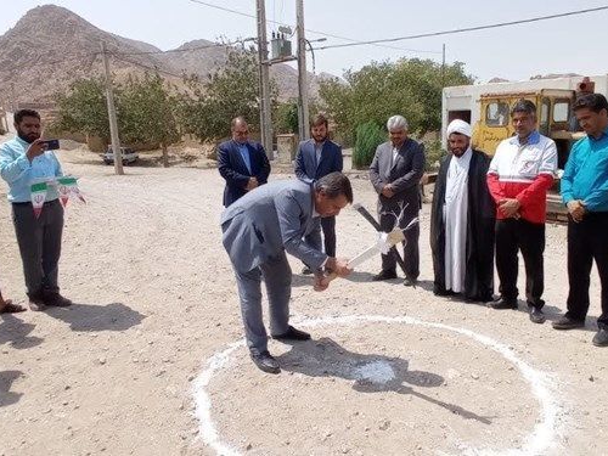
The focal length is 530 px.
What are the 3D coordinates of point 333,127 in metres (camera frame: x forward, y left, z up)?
(34.46, -1.92, 6.55)

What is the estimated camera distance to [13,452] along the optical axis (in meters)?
2.98

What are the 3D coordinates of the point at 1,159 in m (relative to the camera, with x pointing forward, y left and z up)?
(4.59, 2.65, 0.60)

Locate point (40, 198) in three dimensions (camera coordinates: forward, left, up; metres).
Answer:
(4.72, 2.38, 0.26)

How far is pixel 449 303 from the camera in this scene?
5318mm

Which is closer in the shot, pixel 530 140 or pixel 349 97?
pixel 530 140

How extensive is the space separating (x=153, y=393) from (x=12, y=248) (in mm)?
5394

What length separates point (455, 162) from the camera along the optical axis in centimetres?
515

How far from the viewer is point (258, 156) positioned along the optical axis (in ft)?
20.1

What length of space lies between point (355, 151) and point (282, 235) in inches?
683

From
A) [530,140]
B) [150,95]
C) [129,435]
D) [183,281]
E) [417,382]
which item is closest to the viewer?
[129,435]

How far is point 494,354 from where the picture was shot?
4.13m

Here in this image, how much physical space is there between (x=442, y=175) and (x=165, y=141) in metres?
25.7

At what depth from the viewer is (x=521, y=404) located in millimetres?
3406

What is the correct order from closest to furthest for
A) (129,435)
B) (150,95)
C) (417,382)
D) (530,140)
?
(129,435)
(417,382)
(530,140)
(150,95)

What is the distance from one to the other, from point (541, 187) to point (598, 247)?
658 millimetres

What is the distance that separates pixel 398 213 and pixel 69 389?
3.68 meters

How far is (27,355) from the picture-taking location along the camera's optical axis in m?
4.22

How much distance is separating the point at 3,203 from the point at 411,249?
31.0 ft

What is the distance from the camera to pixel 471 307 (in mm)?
5198

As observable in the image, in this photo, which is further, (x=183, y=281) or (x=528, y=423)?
(x=183, y=281)

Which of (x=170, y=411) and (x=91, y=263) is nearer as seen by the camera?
(x=170, y=411)

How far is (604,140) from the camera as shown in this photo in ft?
13.6
